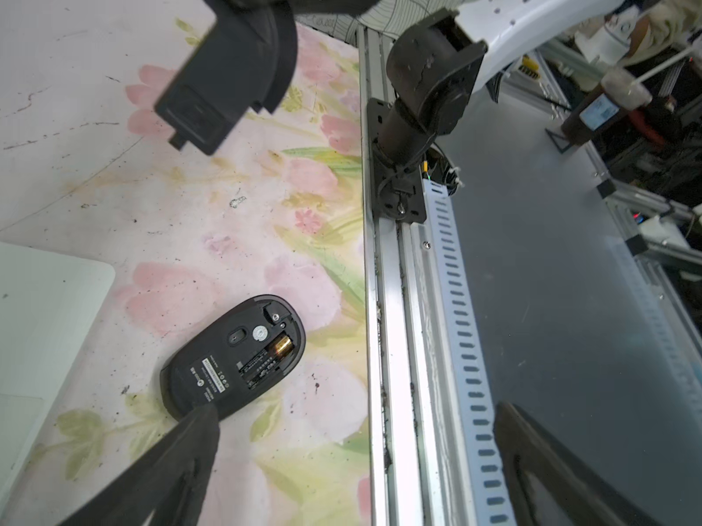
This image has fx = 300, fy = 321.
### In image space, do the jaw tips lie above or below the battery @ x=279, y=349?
below

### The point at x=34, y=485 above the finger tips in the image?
no

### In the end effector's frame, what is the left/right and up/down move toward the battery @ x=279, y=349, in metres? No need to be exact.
left 0.06 m and down 0.07 m

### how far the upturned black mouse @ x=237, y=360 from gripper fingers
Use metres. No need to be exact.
0.14 m

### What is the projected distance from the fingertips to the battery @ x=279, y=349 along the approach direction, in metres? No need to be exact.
0.10 m

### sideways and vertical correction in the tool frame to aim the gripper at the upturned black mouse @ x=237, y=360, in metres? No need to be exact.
left 0.08 m and down 0.06 m

